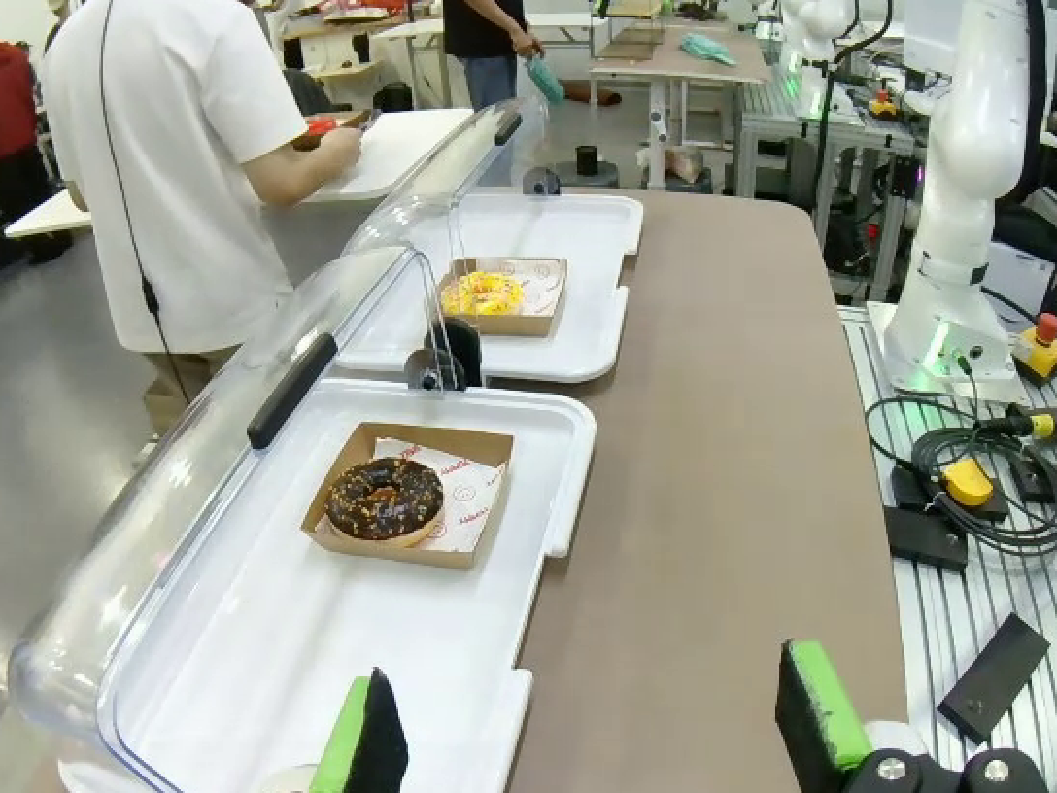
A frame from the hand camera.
Query: Which is nearer the right edge of the frame, the chocolate donut at (383, 500) or the person at (179, 148)?
Result: The chocolate donut
Query: Were the photo reflected across its vertical midline, where would the person at (179, 148) end up, right or left?
Result: Right
Query: A list sorted from nearest to farthest from the camera puts the person at (179, 148) before the chocolate donut at (383, 500). Is that order wrong or correct?
Result: Wrong
Query: Compared with the person at (179, 148), does the chocolate donut at (383, 500) have more room between it and the photo's top edge?
Result: Yes
